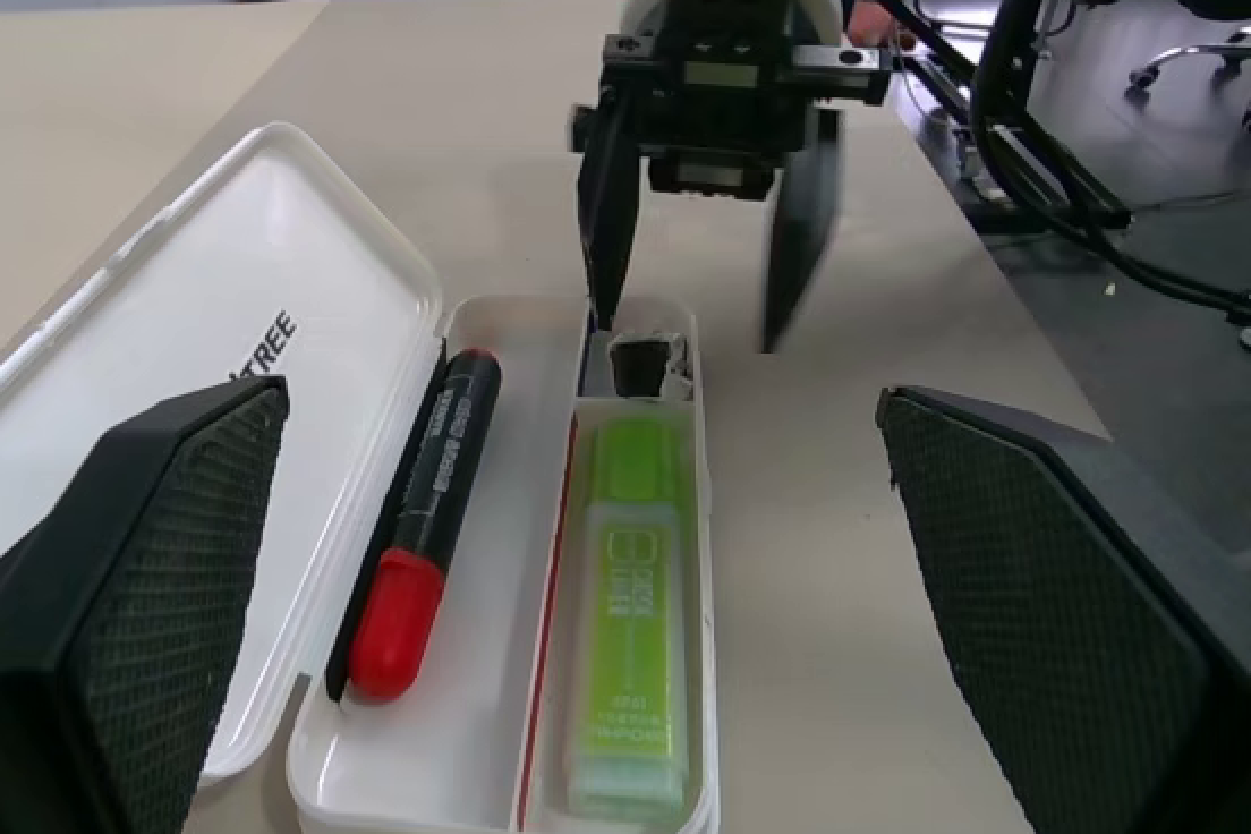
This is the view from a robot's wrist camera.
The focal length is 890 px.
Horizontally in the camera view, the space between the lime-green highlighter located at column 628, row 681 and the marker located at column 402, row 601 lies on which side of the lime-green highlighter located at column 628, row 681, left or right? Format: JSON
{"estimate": "left"}
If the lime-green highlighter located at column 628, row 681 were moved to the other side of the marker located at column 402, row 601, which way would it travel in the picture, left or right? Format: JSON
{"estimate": "left"}
